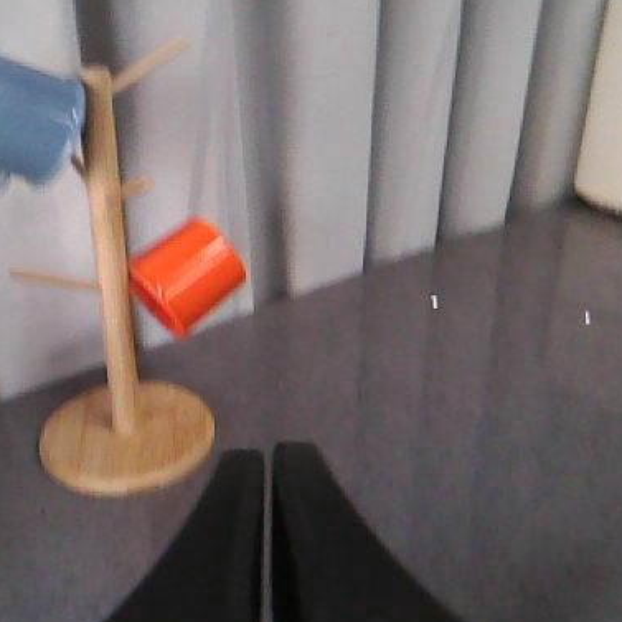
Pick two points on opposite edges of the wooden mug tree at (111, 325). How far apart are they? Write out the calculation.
Actual size ≈ 28.5 cm
Edges: (94, 66), (123, 493)
Size in pixels = √((123 - 94)² + (493 - 66)²) = 428 px
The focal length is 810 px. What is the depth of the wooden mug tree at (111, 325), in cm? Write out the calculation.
Distance = focal length × actual size / size in pixels = 810 × 28.5 / 428 = 53.9 cm
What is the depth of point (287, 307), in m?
0.779
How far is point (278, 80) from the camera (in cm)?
70.2
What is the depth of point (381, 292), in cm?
79.8
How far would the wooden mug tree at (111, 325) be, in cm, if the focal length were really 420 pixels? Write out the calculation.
Distance = focal length × actual size / size in pixels = 420 × 28.5 / 428 = 28.0 cm
